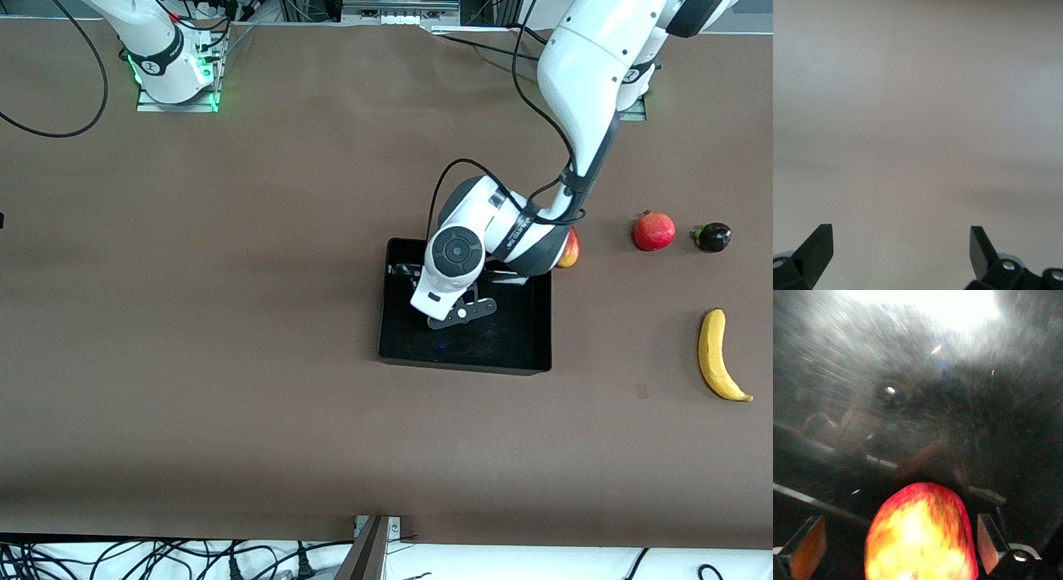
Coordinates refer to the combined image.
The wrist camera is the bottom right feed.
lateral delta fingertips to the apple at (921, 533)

1.2 centimeters to the right

